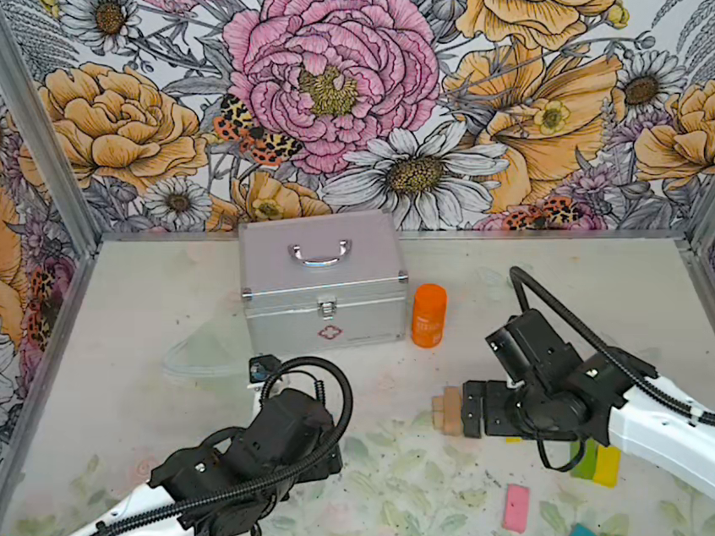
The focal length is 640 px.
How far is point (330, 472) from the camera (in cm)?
72.6
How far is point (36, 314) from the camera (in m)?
1.098
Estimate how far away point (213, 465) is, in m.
0.574
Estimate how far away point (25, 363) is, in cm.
106.3
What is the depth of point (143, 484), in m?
0.541
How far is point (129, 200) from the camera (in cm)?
121.6
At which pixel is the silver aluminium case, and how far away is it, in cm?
(330, 280), 96.4 cm
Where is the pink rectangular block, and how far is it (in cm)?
(516, 502), 90.5 cm
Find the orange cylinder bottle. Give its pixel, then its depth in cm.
(428, 302), 102.4 cm
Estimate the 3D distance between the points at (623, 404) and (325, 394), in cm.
28.8
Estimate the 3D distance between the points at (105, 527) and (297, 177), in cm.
79.1
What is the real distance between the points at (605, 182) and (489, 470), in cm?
59.5
